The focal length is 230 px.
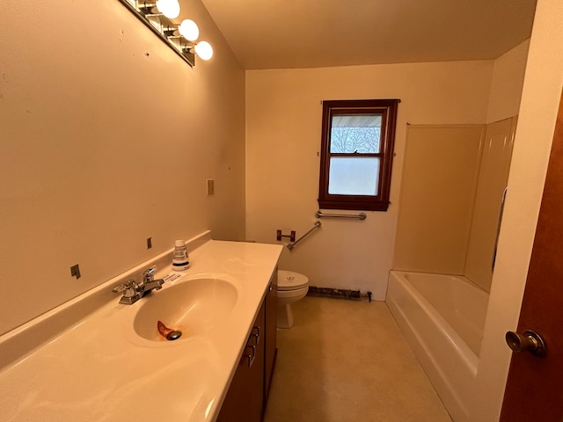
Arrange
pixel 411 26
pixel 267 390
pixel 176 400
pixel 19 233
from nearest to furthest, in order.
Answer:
pixel 176 400
pixel 19 233
pixel 267 390
pixel 411 26

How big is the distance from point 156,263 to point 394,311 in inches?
82.7

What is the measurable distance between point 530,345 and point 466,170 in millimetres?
2000

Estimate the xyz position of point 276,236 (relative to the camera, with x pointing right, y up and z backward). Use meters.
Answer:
(-0.05, -0.28, -2.47)

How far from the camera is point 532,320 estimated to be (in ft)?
1.86

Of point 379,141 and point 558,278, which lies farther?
point 379,141

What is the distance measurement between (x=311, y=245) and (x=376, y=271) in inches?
28.1

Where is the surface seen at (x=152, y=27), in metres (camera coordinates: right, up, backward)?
(-0.55, 0.79, -0.97)

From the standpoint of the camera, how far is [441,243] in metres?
2.21

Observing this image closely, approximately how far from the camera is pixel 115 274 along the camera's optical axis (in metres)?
0.87

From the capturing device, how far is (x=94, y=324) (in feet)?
2.29

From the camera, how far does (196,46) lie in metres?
1.16

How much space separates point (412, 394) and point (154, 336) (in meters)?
1.53

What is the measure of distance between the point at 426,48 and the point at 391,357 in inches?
93.7

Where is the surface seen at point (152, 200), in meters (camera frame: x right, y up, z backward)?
(-0.59, 0.05, -1.04)

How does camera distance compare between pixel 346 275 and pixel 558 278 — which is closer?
pixel 558 278

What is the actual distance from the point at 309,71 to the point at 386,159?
1112 mm

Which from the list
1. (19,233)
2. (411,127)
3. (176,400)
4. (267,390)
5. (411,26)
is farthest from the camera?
(411,127)

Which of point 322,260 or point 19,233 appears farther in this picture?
point 322,260

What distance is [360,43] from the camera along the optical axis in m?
1.75

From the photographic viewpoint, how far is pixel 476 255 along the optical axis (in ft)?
6.79

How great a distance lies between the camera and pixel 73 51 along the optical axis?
0.68m

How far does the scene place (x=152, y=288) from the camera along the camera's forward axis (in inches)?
34.2
